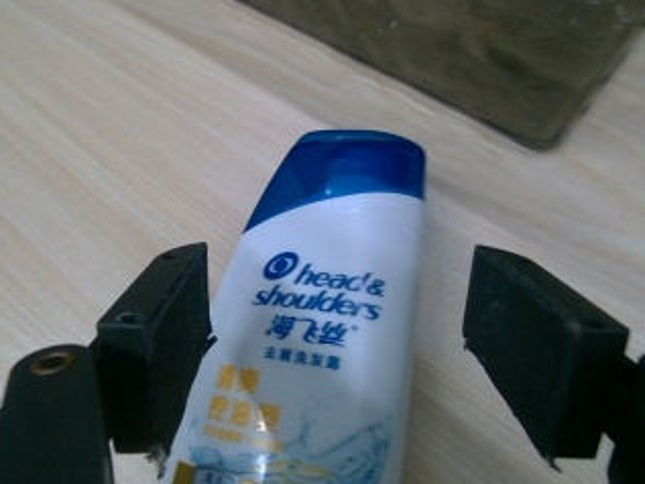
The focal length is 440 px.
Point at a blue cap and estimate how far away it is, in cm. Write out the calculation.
Location: (340, 163)
Edges: (272, 182), (424, 155)
Span in pixels = √((424 - 272)² + (182 - 155)²) = 154 px
Physical span ≈ 4.8 cm
Distance = focal length × physical span / span in pixels = 440 × 4.8 / 154 = 13.7 cm
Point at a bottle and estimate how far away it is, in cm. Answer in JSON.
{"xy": [294, 419], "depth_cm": 9.8}
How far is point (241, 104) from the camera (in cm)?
18.5
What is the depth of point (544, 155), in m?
0.158
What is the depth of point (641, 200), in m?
0.147
